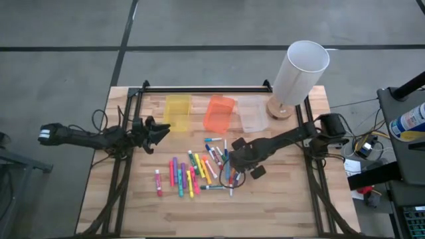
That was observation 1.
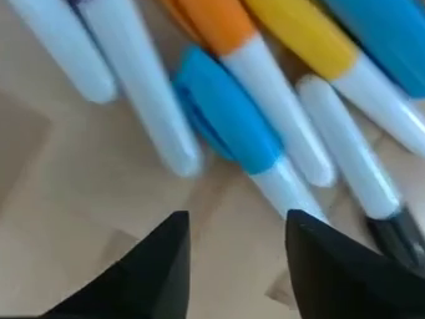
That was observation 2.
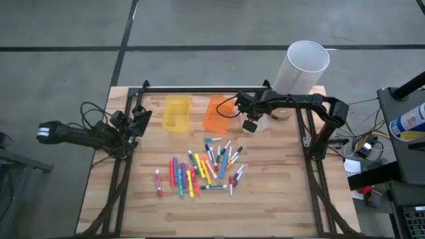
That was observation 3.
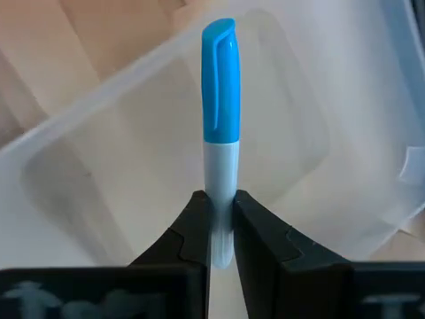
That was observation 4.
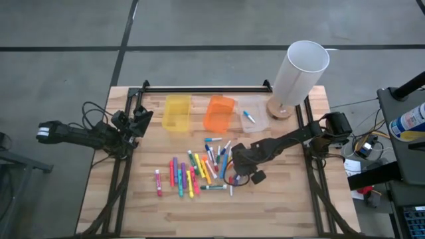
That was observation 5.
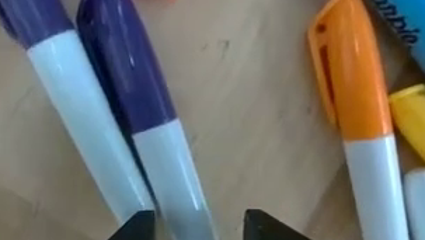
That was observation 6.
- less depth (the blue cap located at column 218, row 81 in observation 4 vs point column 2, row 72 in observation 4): the blue cap located at column 218, row 81 in observation 4
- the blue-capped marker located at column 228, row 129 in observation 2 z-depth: 10.9 centimetres
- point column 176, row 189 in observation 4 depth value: 16.8 centimetres
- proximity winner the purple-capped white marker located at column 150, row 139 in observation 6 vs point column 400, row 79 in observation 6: the purple-capped white marker located at column 150, row 139 in observation 6
